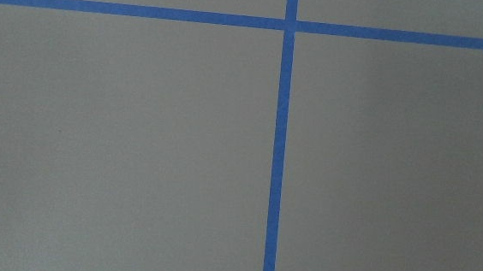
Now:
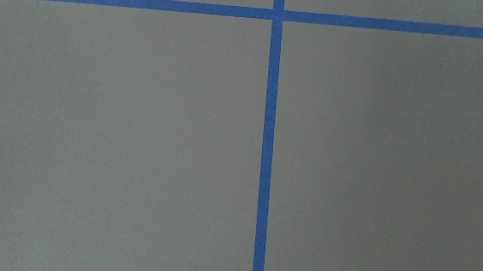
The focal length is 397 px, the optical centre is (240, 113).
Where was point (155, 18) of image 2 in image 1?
[163, 27]
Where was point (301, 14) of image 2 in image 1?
[313, 25]
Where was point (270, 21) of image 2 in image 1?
[282, 31]
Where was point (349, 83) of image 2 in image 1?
[362, 95]
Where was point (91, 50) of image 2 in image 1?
[97, 60]
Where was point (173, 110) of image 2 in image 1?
[181, 122]
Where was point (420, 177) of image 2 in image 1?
[432, 191]
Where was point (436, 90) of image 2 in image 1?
[449, 102]
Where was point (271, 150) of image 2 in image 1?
[282, 164]
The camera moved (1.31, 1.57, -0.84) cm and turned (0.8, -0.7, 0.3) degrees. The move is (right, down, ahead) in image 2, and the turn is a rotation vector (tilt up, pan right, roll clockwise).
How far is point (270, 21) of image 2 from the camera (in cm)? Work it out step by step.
Same point in image 1: (282, 31)
Lens distortion: small
Corrected for the turn = (282, 31) rotated by (-0.8, 0.7, -0.3) degrees = (286, 36)
Parallax in x = 286 - 270 = 16 px
Pixels from centre = 286 - 240 = 46 px
Depth = (focal length · move right - pixels from centre · move ahead) / parallax = (397 · 1.31 - 46 · (-0.84)) / 16 = (520.07 - (-38.64)) / 16 = 558.71 / 16 = 34.9 cm
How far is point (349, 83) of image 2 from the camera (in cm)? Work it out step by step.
Same point in image 1: (362, 95)
Lens distortion: small
Corrected for the turn = (362, 95) rotated by (-0.8, 0.7, -0.3) degrees = (367, 100)
Parallax in x = 367 - 349 = 18 px
Pixels from centre = 367 - 240 = 127 px
Depth = (focal length · move right - pixels from centre · move ahead) / parallax = (397 · 1.31 - 127 · (-0.84)) / 18 = (520.07 - (-106.68)) / 18 = 626.75 / 18 = 34.8 cm
